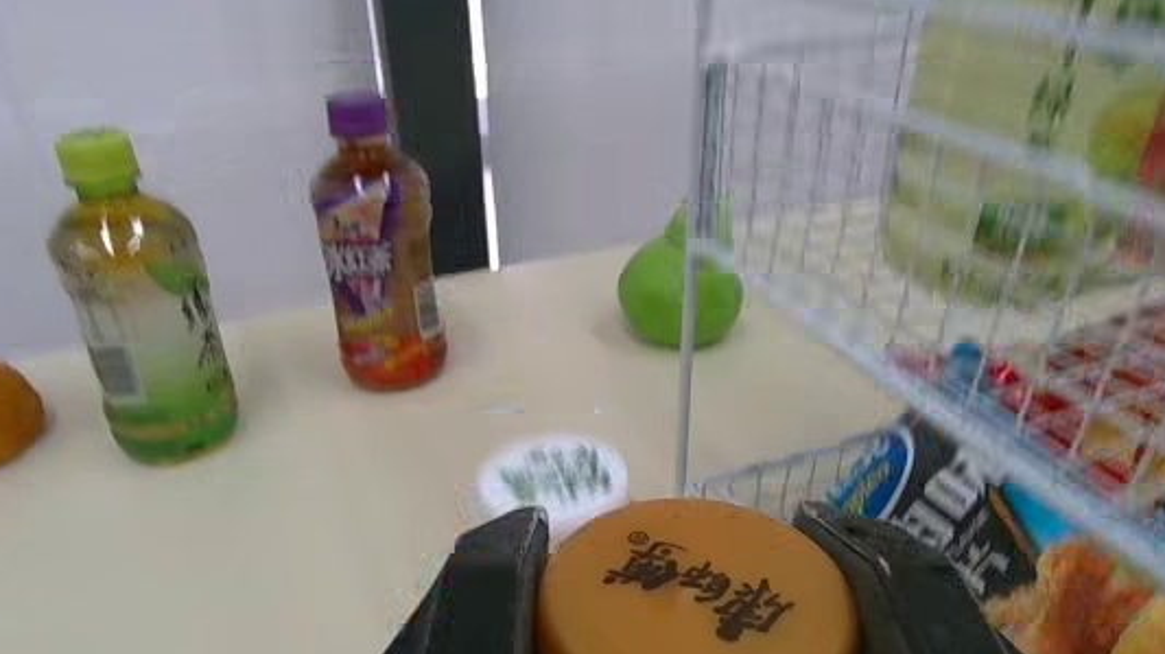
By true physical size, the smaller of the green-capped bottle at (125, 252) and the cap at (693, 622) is the cap.
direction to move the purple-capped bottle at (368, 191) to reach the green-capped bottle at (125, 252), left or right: left
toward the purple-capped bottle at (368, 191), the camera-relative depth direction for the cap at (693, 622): farther
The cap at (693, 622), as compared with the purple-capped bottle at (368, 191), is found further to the right in the image.
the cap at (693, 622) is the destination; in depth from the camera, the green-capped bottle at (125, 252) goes closer
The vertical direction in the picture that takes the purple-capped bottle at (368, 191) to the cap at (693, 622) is down.
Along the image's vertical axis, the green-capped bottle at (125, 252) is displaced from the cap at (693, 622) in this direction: up.
